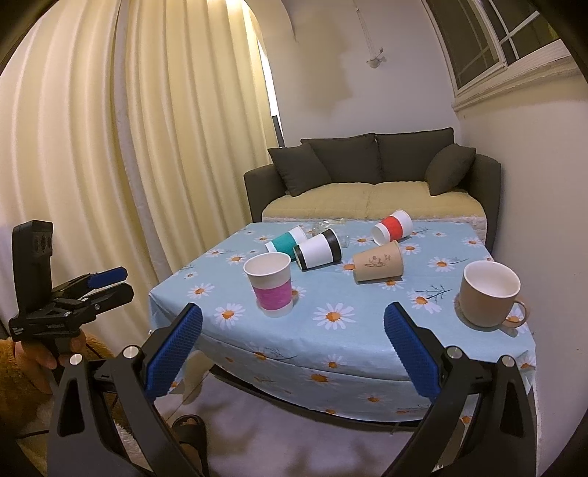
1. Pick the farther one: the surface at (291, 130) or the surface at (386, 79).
The surface at (291, 130)
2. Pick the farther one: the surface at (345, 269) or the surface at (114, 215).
The surface at (114, 215)
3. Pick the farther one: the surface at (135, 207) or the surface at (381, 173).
The surface at (381, 173)
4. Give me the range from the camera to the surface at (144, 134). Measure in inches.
31.3 inches
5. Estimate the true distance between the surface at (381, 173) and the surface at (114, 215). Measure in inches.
59.4 inches
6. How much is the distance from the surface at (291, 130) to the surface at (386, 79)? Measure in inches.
34.5 inches
